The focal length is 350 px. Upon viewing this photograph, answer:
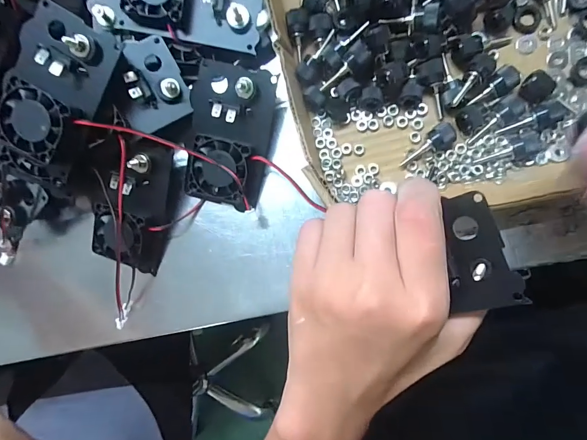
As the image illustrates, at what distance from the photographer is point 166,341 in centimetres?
53.2

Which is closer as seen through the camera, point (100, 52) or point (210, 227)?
point (100, 52)

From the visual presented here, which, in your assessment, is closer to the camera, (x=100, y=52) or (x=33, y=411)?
(x=100, y=52)

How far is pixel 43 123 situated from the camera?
208 millimetres

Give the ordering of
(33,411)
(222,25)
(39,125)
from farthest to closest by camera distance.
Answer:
(33,411), (222,25), (39,125)

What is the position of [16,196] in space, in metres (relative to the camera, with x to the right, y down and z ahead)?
(-0.189, -0.016, 0.244)

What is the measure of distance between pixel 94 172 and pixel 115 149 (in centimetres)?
2.4

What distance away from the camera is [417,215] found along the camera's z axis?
15.0cm

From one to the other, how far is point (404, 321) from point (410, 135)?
5.22 inches

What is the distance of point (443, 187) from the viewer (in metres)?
0.224

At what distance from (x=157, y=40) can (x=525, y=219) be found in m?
0.264

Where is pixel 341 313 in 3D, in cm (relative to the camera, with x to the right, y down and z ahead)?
(2.1, 4.1, 15.3)

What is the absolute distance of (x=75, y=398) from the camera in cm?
51.0

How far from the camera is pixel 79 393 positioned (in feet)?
1.687

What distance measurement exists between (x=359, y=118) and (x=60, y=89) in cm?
17.9

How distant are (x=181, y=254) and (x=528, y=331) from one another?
0.328 meters

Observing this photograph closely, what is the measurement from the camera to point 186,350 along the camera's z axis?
57.7cm

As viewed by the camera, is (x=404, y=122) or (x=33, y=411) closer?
(x=404, y=122)

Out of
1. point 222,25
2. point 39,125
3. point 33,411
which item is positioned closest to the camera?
point 39,125

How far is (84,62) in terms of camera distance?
207 mm

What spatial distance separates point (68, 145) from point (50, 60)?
0.047 m

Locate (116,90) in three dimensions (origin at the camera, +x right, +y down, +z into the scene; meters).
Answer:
(-0.109, -0.080, 0.221)

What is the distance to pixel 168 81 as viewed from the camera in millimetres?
229
